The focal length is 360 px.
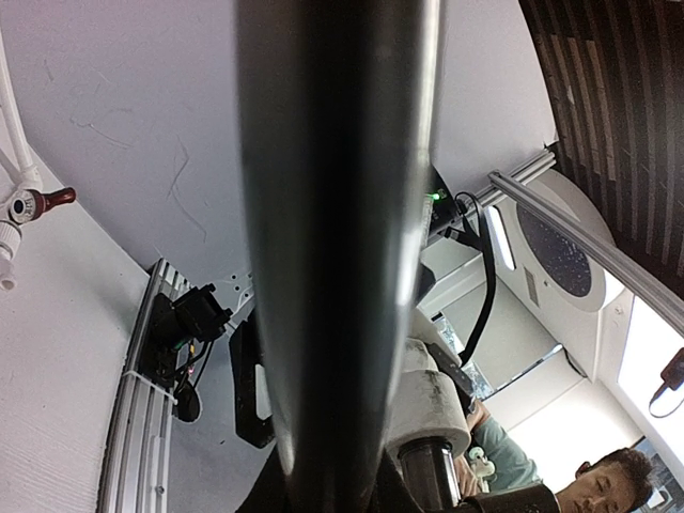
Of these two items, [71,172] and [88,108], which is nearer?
[88,108]

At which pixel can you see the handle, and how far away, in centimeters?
(337, 246), 3.7 centimeters

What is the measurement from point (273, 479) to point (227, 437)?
2.074 ft

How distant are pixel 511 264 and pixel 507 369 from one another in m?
1.506

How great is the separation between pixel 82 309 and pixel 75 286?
3.9 centimetres

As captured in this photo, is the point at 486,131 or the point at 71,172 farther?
the point at 486,131

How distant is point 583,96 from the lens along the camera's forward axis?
1.789m

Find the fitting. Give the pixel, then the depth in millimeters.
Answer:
(425, 470), 110 millimeters

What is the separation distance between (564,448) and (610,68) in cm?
423.8

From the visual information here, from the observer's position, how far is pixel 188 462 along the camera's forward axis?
0.466m

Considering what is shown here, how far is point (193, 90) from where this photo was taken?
0.564 meters

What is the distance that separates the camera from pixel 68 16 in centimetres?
42.5

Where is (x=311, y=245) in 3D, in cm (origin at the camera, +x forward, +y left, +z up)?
(3.7, 0.2, 0.0)

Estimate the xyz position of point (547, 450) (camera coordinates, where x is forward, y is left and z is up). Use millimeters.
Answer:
(3547, -2702, -2519)

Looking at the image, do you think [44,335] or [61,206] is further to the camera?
[61,206]

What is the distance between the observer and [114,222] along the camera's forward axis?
638 millimetres

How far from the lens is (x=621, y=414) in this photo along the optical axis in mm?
3273

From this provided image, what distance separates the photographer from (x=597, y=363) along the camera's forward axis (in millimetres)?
3639

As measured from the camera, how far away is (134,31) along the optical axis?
1.573ft
